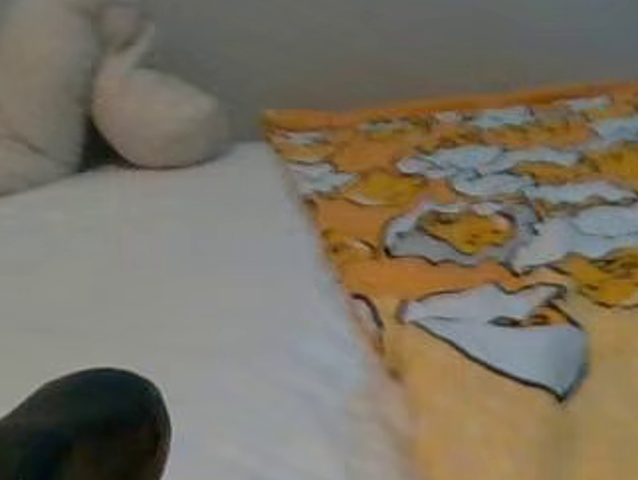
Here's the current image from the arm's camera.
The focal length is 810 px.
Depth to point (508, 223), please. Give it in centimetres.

82.9 cm

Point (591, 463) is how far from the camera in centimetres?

41.8 cm

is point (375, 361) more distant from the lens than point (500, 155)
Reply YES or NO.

NO

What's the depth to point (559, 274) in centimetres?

68.0 cm

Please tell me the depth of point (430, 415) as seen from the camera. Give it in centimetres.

42.8 cm

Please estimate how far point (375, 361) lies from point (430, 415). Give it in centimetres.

16.7 cm

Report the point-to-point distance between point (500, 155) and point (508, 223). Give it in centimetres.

28.5 cm

